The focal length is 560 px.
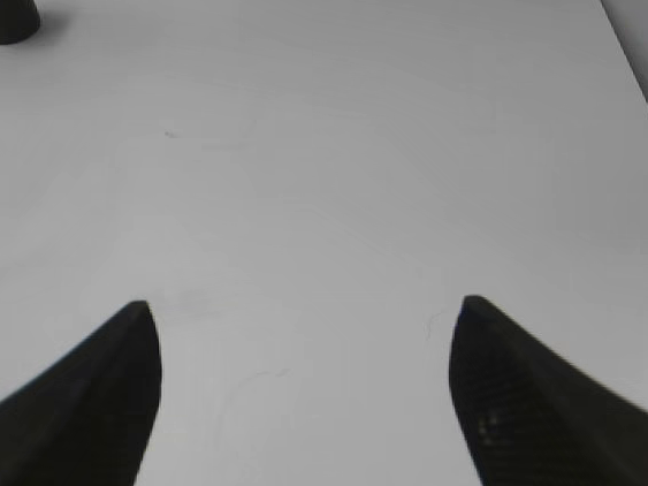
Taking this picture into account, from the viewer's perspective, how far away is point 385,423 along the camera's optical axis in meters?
0.329

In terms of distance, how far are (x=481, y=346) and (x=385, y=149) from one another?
36.3 cm

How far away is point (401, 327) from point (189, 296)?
140 mm

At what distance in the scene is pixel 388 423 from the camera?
32.9 centimetres

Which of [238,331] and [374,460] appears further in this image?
[238,331]

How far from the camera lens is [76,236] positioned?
40.2cm

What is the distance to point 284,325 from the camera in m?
0.363

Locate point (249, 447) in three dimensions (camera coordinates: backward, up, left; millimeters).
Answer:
(-320, -114, 42)

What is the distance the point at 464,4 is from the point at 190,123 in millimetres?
309

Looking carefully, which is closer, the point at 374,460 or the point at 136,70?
the point at 374,460

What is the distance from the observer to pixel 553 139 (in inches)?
18.20

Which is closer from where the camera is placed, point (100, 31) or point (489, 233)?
point (489, 233)

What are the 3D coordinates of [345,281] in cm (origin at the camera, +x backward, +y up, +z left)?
(-38.3, -2.6, -1.5)

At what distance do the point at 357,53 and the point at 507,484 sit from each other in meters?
0.481

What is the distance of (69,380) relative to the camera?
86 mm

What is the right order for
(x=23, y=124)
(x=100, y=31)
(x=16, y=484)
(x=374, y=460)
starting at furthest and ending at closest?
(x=100, y=31)
(x=23, y=124)
(x=374, y=460)
(x=16, y=484)

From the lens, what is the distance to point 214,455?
0.317 m

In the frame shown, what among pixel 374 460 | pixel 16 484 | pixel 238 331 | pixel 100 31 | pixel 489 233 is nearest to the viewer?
pixel 16 484

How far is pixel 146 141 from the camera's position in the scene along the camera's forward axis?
1.499 ft

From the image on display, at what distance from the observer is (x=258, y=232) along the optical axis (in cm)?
40.6

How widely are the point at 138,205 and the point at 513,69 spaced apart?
0.348 m

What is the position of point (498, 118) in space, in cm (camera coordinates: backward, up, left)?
(-47.7, 10.5, -14.7)

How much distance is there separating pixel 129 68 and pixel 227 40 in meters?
0.095
